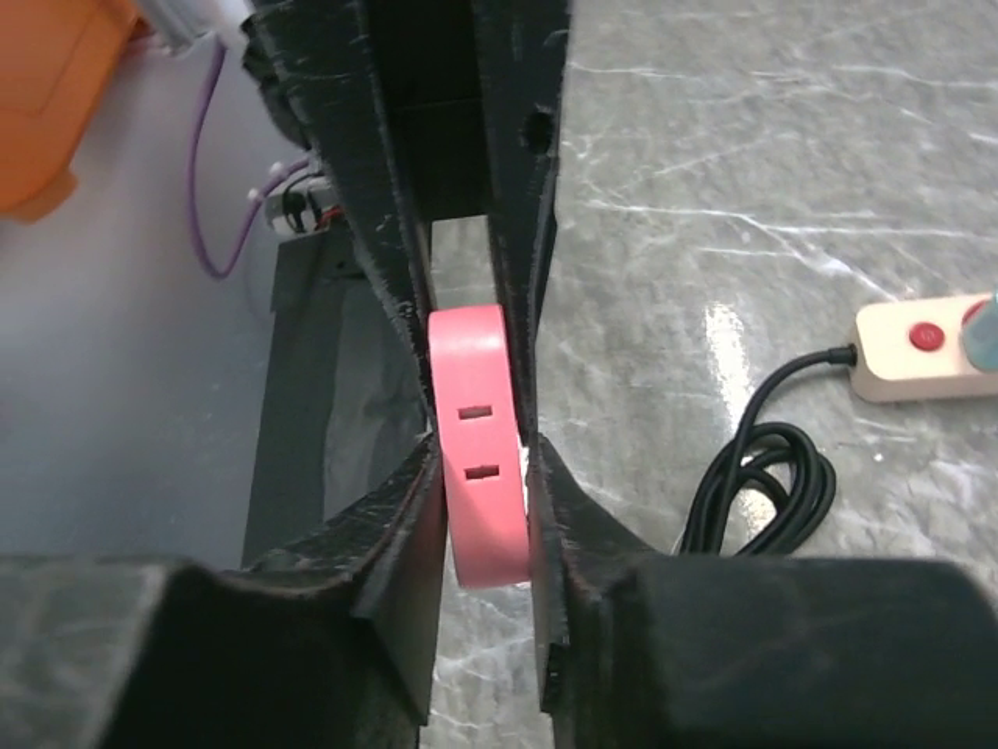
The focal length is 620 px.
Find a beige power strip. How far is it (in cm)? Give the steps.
Pixel: (913, 359)
Endpoints: (917, 299), (926, 399)
Apparent span = sqrt((926 - 917)^2 + (399 - 299)^2) = 100 px
Physical span: about 5.3 cm
Distance from the camera = focal length * physical span / apparent span = 620 * 5.3 / 100 = 32.9 cm
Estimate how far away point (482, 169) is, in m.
0.146
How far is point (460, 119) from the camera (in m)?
0.139
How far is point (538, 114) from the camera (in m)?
0.135
